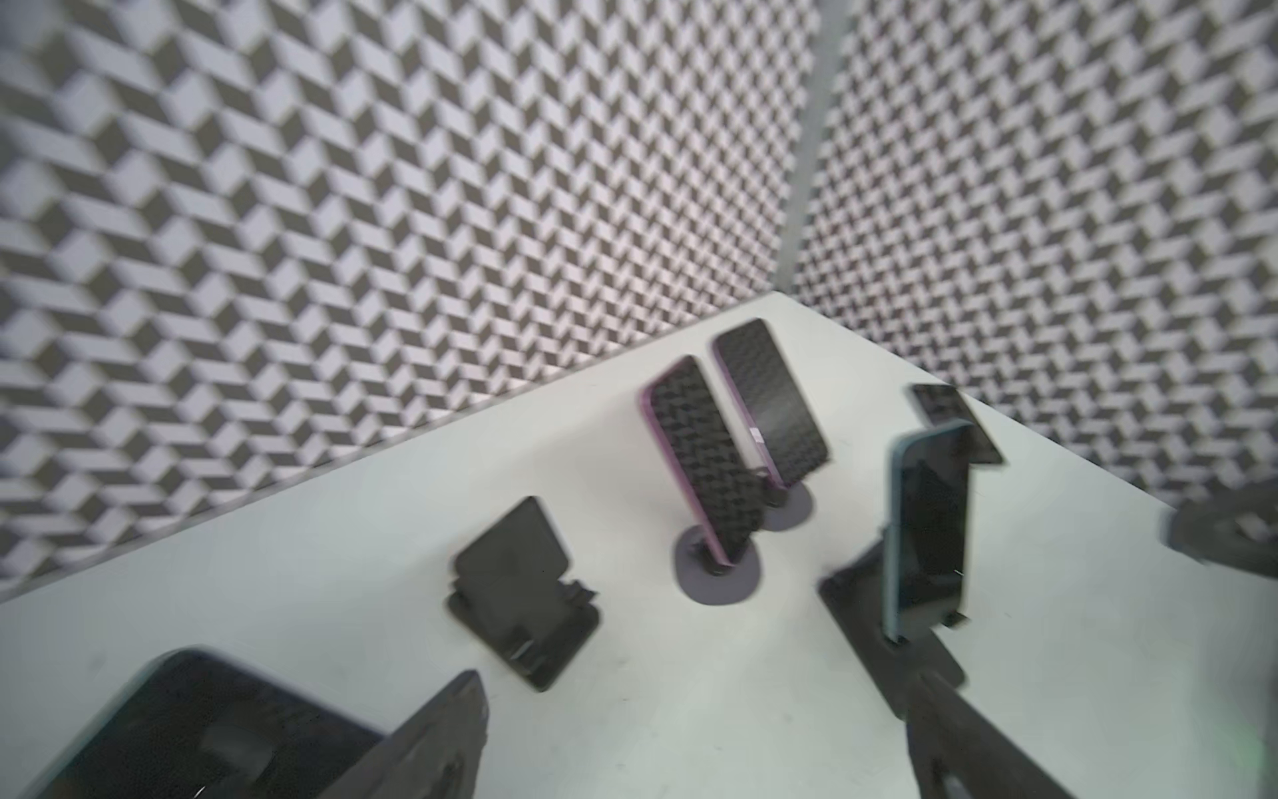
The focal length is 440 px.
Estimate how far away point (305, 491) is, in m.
0.445
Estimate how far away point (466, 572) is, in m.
0.281
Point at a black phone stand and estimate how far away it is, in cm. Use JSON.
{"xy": [849, 592], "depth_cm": 39.3}
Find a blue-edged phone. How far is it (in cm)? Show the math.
Position in the image: (925, 536)
Edge pixels: (918, 634), (932, 428)
Size in pixels = √((932 - 918)² + (634 - 428)²) = 206 px
Real size ≈ 14.4 cm
Depth = focal length · real size / size in pixels = 440 · 14.4 / 206 = 30.8 cm
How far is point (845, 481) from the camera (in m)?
0.494
